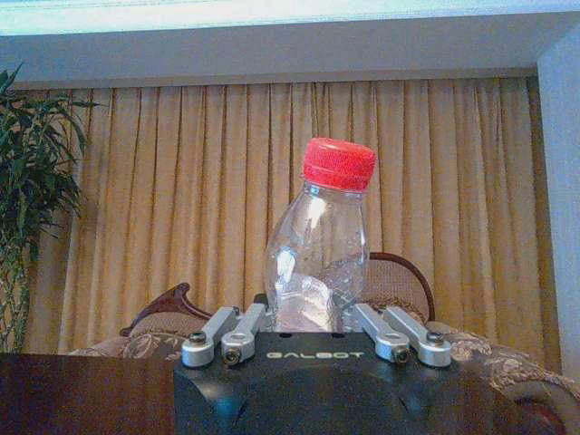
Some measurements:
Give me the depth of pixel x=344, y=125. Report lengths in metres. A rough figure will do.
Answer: Approx. 2.6 m
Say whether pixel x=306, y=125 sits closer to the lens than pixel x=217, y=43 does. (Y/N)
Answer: N
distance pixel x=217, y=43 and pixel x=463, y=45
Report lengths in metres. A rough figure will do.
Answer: Approx. 1.4 m
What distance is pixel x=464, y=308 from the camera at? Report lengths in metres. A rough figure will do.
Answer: Approx. 2.4 m
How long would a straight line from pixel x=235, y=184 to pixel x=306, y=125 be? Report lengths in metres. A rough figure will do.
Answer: Approx. 0.7 m
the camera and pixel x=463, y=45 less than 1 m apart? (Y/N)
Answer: N
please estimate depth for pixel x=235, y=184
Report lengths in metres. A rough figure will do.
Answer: Approx. 2.6 m
